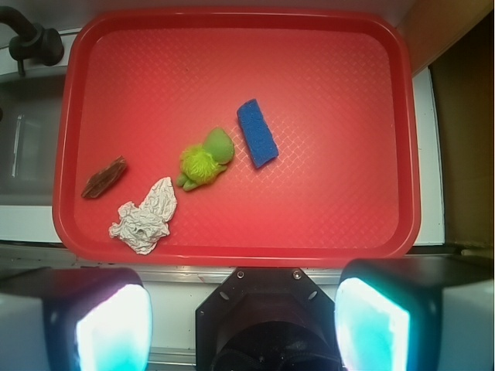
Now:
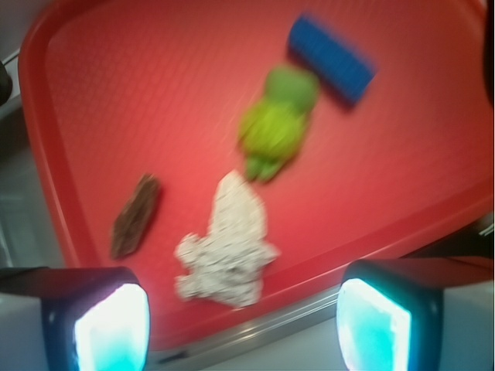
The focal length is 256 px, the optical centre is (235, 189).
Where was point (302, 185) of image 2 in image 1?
[207, 202]
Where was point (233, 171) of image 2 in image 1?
[168, 178]
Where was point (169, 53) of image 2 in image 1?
[168, 86]
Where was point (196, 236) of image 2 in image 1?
[132, 204]
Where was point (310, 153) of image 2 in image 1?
[221, 185]
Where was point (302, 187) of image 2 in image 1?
[206, 203]
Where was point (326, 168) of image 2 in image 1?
[225, 198]
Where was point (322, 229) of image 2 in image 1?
[206, 232]
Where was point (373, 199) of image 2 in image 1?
[244, 229]
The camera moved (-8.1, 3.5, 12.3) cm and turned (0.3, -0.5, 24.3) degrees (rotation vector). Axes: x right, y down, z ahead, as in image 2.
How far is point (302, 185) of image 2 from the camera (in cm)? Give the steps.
Same point in image 1: (207, 202)
Lens distortion: small
With the camera's turn undone = (207, 202) rotated by (-0.3, 0.5, -24.3) degrees = (217, 213)
Disparity in x = 217 - 302 = -85 px
Pixels from centre = 217 - 235 = -18 px
Depth = (focal length * move right - pixels from centre * move ahead) / disparity = (256 * (-8.1) - (-18) * 12.3) / (-85) = (-2073.6 - (-221.4)) / (-85) = -1852.2 / (-85) = 21.8 cm
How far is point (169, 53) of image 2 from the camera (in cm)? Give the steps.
Same point in image 1: (168, 86)
Lens distortion: small
With the camera's turn undone = (168, 86) rotated by (-0.3, 0.5, -24.3) degrees = (134, 124)
Disparity in y = 124 - 53 = 71 px
Pixels from centre = 124 - 189 = -65 px
Depth = (focal length * move down - pixels from centre * move ahead) / disparity = (256 * 3.5 - (-65) * 12.3) / 71 = (896 - (-799.5)) / 71 = 1695.5 / 71 = 23.9 cm
